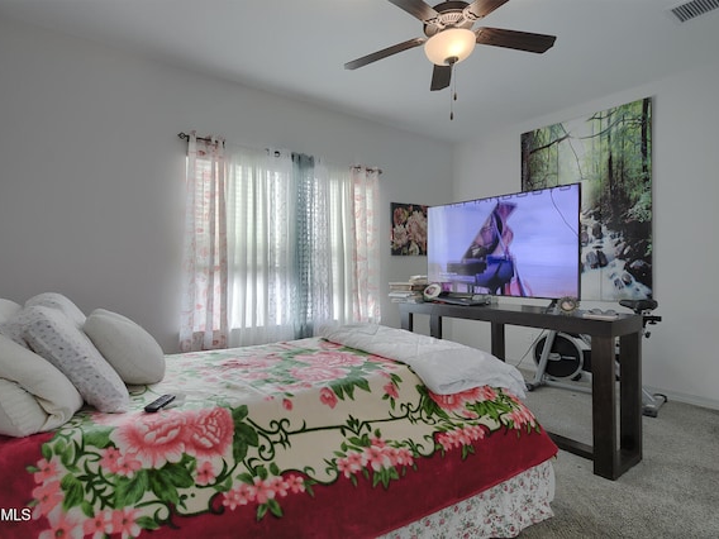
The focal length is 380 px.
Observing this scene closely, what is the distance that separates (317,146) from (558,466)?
3153mm

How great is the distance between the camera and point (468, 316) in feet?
8.41

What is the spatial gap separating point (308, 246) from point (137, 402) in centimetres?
235

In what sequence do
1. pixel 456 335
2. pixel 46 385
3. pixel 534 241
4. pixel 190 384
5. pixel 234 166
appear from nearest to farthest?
pixel 46 385 → pixel 190 384 → pixel 534 241 → pixel 234 166 → pixel 456 335

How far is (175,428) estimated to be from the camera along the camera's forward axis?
3.55 feet

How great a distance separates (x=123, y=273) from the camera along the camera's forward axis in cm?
267

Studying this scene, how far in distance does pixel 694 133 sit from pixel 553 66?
133cm

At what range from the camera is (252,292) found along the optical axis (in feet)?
10.4

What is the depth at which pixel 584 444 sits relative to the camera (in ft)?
7.33

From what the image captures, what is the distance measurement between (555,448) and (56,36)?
3784 mm

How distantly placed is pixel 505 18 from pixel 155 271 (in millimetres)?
2982

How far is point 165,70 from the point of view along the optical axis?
112 inches

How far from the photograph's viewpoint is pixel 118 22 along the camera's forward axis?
7.72 ft

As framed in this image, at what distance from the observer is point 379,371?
1.58m

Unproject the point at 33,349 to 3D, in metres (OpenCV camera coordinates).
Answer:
(-0.97, 0.24, 1.09)

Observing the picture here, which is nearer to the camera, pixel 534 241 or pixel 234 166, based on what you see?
pixel 534 241

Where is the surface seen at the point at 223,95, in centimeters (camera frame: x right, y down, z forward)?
(-115, -146, 311)

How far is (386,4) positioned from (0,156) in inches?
100

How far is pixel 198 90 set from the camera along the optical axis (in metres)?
2.99

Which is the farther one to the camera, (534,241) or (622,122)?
(622,122)

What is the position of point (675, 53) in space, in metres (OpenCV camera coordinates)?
(2.39, -1.64, 2.93)

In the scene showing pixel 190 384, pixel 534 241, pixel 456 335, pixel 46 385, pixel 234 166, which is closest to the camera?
pixel 46 385

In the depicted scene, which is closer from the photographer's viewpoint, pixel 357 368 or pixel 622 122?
pixel 357 368
